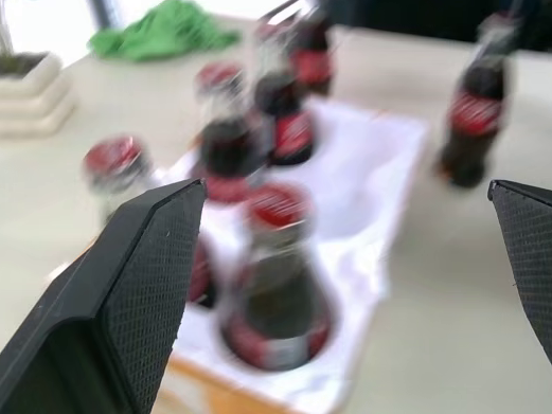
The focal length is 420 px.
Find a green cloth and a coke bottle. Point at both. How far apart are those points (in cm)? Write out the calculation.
Green cloth: pixel (175, 28), depth ~ 72.0 cm
Coke bottle: pixel (478, 104), depth ~ 38.9 cm
Gap across the image ~ 42.4 cm
Depth gap = 72.0 - 38.9 = 33.1 cm
Straight-line distance = sqrt(gap across the image**2 + depth gap**2) = sqrt(42.4**2 + 33.1**2) = 53.8 cm
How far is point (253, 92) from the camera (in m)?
0.35
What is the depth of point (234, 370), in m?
0.20
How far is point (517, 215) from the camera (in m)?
0.09
